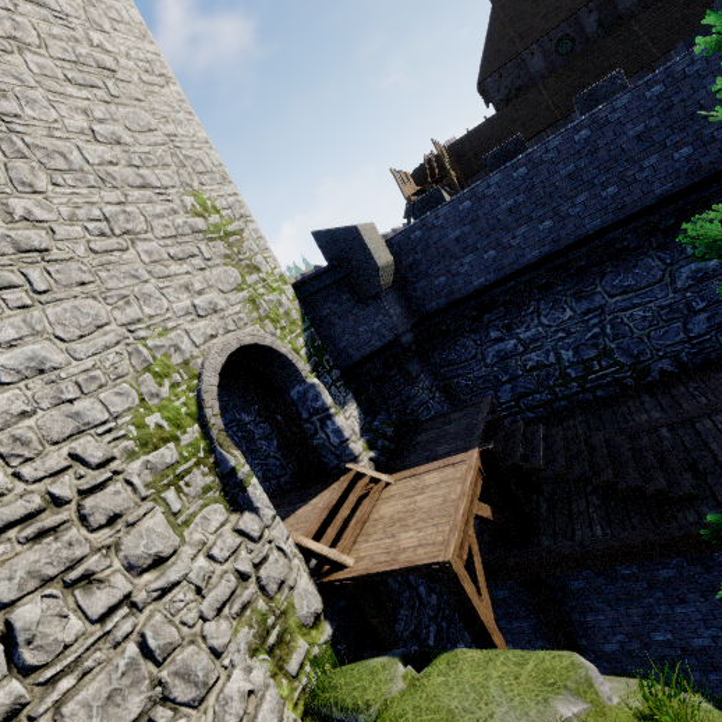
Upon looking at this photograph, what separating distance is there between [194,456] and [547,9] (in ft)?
135

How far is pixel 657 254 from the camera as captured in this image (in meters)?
11.7

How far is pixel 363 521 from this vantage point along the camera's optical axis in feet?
27.6

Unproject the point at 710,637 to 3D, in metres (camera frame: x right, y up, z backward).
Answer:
(6.22, -4.96, -8.46)

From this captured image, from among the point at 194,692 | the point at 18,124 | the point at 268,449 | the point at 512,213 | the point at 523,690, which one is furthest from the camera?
the point at 512,213

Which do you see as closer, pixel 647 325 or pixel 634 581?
pixel 634 581

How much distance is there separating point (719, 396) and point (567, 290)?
417cm

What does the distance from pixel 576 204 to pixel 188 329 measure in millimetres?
9813

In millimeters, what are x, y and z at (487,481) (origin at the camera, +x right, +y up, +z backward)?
(2404, -2328, -8812)

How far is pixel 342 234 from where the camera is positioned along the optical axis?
11.5 m

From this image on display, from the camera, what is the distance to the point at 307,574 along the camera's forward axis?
7.40 metres

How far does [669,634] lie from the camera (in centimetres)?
870

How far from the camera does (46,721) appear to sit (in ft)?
12.3

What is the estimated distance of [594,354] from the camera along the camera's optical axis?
42.5 ft

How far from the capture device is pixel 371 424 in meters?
11.8

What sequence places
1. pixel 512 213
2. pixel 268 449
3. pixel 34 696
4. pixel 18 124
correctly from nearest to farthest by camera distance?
1. pixel 34 696
2. pixel 18 124
3. pixel 268 449
4. pixel 512 213

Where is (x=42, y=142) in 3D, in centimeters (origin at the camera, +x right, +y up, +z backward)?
(-496, 339, -659)

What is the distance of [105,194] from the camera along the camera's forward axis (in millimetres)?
7235

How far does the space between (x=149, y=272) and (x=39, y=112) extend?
9.68 feet

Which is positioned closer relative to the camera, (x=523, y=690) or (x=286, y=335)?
(x=523, y=690)

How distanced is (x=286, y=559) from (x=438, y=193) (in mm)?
13884

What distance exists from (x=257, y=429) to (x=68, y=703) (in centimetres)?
697

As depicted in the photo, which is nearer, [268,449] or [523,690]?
[523,690]
